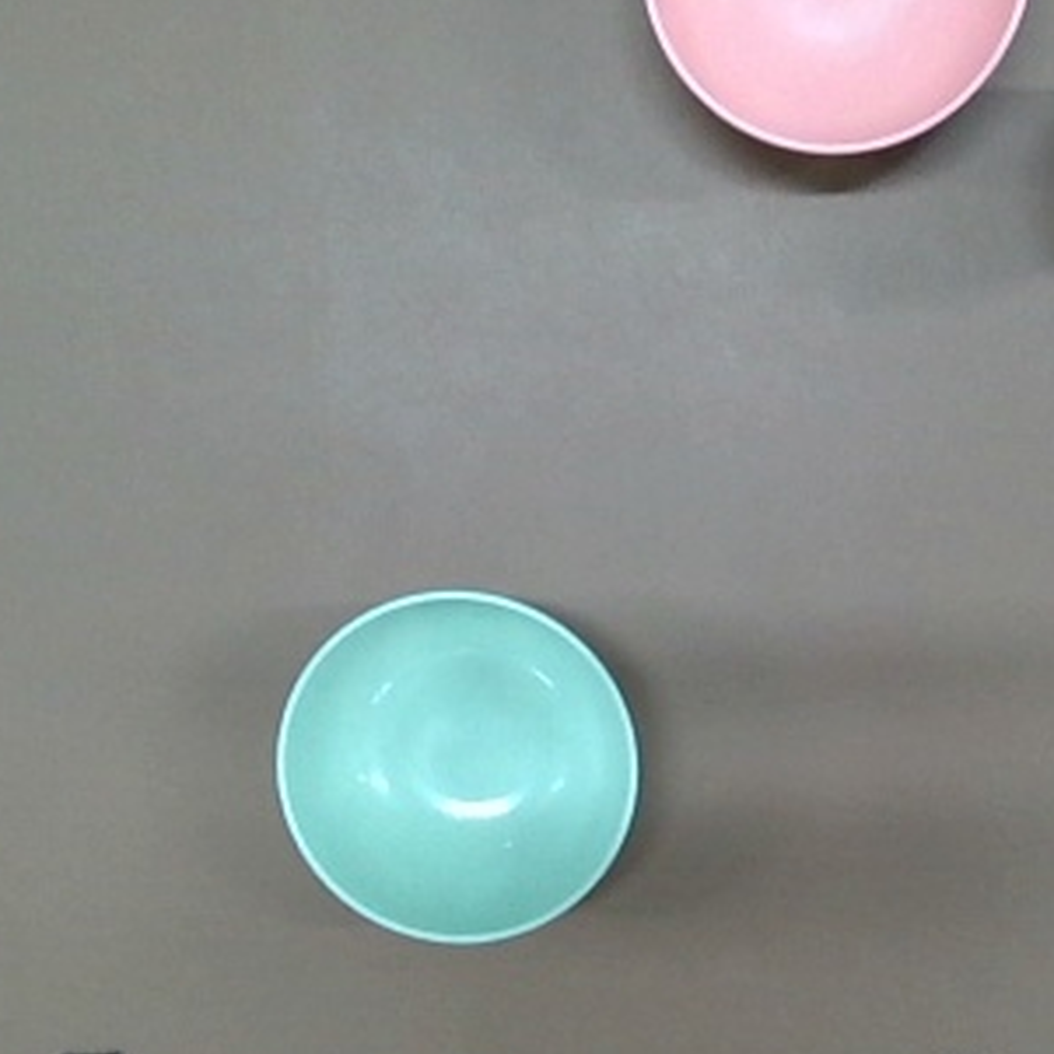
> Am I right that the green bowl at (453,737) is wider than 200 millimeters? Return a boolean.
false
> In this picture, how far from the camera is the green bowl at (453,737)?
55.8 centimeters
